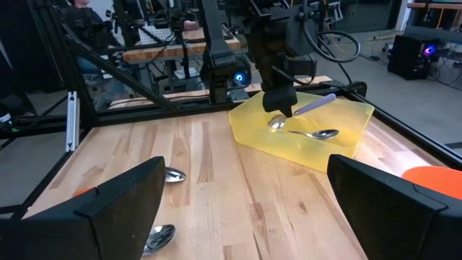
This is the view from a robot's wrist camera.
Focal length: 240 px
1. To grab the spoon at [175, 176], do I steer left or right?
left
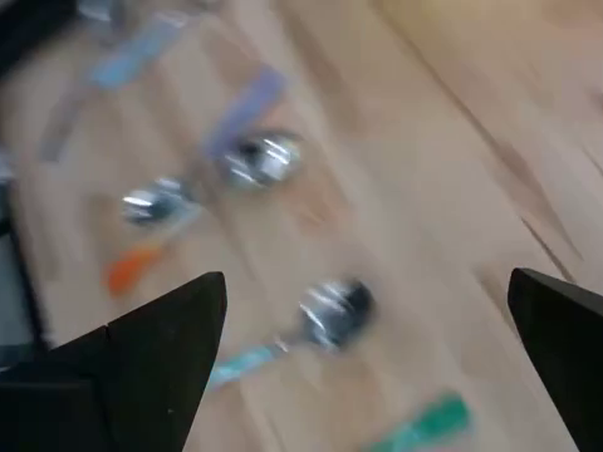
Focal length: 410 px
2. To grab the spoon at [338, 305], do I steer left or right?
left
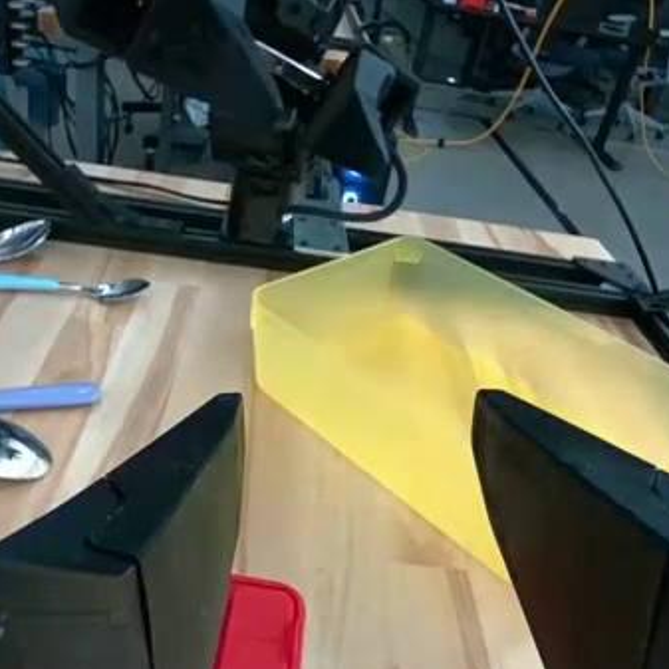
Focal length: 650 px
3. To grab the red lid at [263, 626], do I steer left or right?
left
